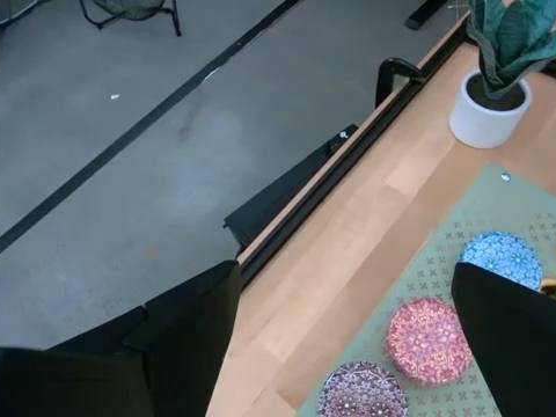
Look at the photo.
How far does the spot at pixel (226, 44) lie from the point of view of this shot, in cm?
Looks like 210.1 centimeters.
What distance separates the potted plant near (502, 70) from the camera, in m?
Maybe 0.452 meters.
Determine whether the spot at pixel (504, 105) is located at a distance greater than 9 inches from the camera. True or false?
True
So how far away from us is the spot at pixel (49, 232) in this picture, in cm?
It's roughly 164.0 centimeters from the lens.
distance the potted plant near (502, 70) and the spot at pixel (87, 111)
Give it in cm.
My estimate is 197.8 centimeters.
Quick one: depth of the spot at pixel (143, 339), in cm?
6.3 centimeters, roughly.
